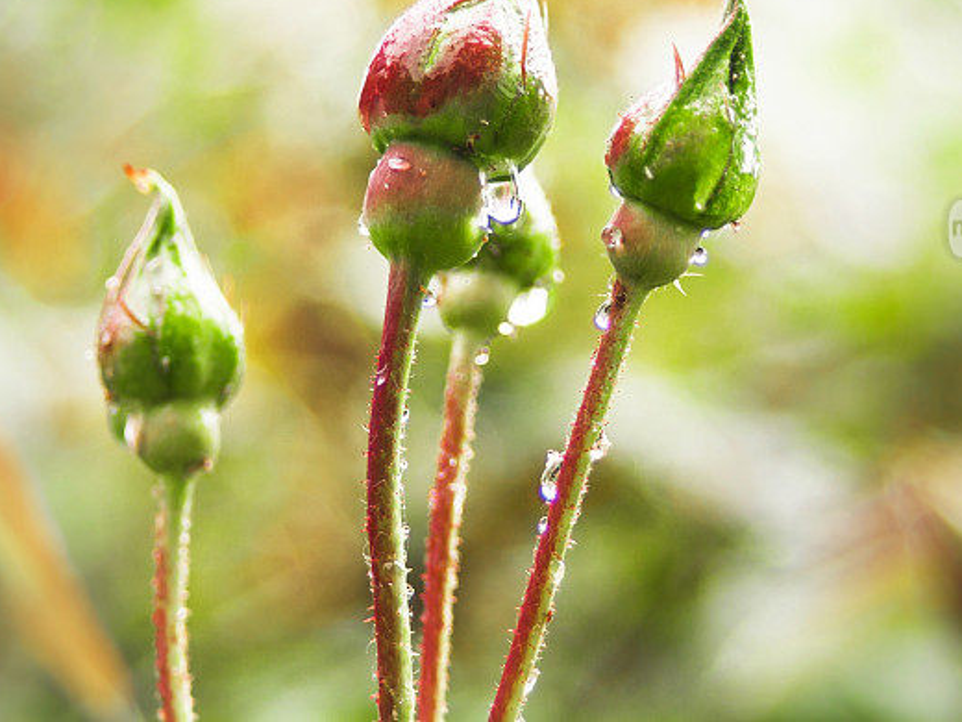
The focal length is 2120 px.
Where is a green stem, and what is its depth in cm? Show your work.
Position in the image: (393, 493)
Edges: (389, 719), (396, 260)
Apparent span = √((396 − 389)² + (719 − 260)²) = 459 px
True span ≈ 3.3 cm
Distance from the camera = focal length × true span / apparent span = 2120 × 3.3 / 459 = 15.2 cm
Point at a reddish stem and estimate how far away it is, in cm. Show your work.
Position in the image: (565, 504)
Edges: (502, 719), (628, 289)
Apparent span = √((628 − 502)² + (719 − 289)²) = 448 px
True span ≈ 3.3 cm
Distance from the camera = focal length × true span / apparent span = 2120 × 3.3 / 448 = 15.6 cm
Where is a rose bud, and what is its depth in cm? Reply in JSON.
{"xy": [465, 76], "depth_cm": 15.2}
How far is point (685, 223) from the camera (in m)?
0.158
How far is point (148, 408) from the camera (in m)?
0.169
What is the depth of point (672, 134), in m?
0.156
